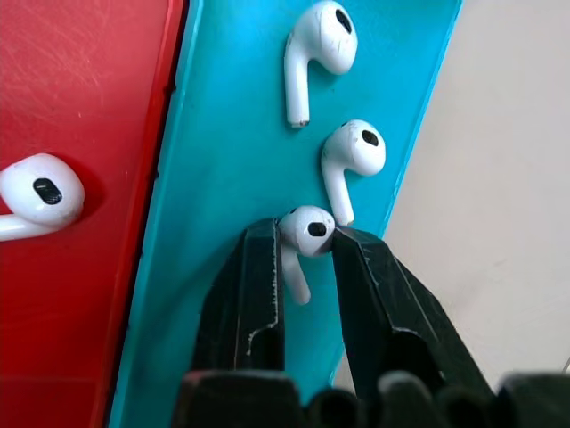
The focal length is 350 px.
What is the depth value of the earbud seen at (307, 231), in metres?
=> Approximately 0.09 m
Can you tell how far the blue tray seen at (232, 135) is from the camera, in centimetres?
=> Approximately 10 cm
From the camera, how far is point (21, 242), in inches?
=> Approximately 3 in
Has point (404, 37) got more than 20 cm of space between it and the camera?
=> No
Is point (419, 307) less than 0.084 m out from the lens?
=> Yes
